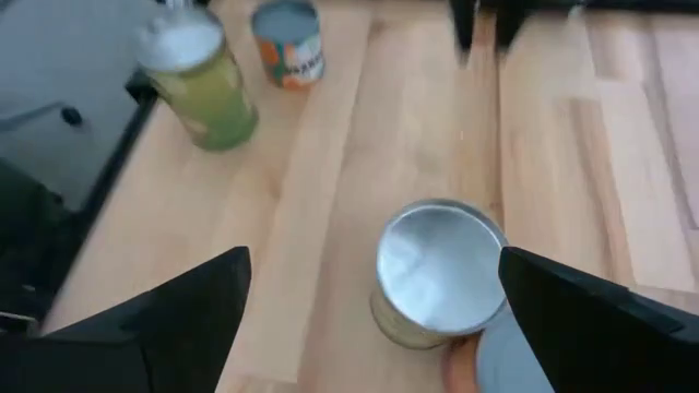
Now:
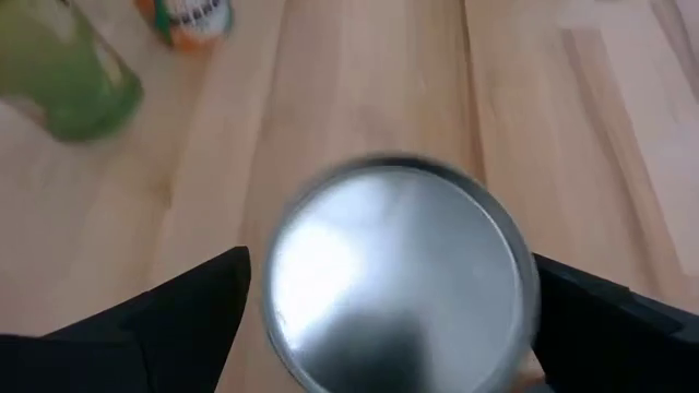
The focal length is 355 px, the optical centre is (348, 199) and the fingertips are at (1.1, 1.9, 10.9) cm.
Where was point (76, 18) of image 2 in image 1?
[237, 72]
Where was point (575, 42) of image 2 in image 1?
[579, 108]
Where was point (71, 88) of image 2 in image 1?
[226, 117]
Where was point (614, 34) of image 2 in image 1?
[610, 106]
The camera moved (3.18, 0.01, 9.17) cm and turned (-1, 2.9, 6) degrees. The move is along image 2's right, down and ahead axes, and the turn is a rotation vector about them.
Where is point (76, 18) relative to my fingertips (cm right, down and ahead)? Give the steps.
In image 1: (237, 72)
Lens distortion: small
Corrected for the turn = (237, 72) rotated by (1, -2.9, -6) degrees = (203, 76)
Parallax in x = 203 − 76 = 127 px
Pixels from centre = 203 − 348 = -145 px
Depth = (focal length × move right − pixels from centre × move ahead) ÷ parallax = (355 × 3.18 − (-145) × 9.17) ÷ 127 = (1128.9 − (-1329.65)) ÷ 127 = 2458.55 ÷ 127 = 19.4 cm
Right of the camera ≈ -15.0 cm
Down from the camera ≈ -10.1 cm
Offset = (right, down, depth) − fingertips = (-15.0, -10.1, 19.4) − (1.1, 1.9, 10.9) = (-16.1, -12.0, 8.5) cm
Would the fingertips close on that exact spot? no
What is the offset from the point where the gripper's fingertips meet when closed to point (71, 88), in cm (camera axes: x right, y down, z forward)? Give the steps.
In image 1: (226, 117)
Lens distortion: small
Corrected for the turn = (226, 117) rotated by (1, -2.9, -6) degrees = (197, 123)
Parallax in x = 197 − 71 = 126 px
Pixels from centre = 197 − 348 = -151 px
Depth = (focal length × move right − pixels from centre × move ahead) ÷ parallax = (355 × 3.18 − (-151) × 9.17) ÷ 126 = (1128.9 − (-1384.67)) ÷ 126 = 2513.57 ÷ 126 = 19.9 cm
Right of the camera ≈ -15.7 cm
Down from the camera ≈ -6.3 cm
Offset = (right, down, depth) − fingertips = (-15.7, -6.3, 19.9) − (1.1, 1.9, 10.9) = (-16.8, -8.2, 9.0) cm
Would the fingertips close on that exact spot? no
